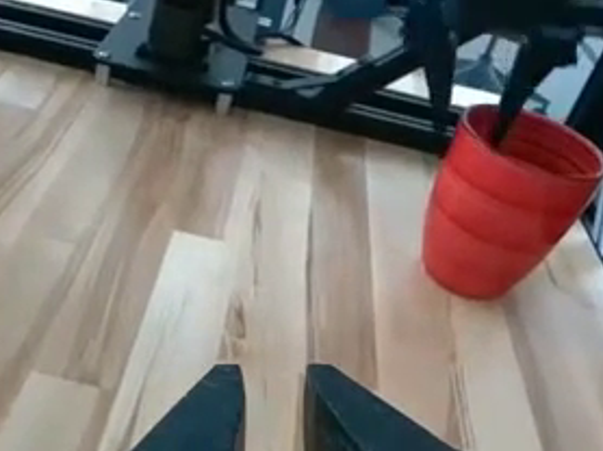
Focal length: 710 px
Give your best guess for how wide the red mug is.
8.1 centimetres
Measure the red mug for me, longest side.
12.4 centimetres, roughly.
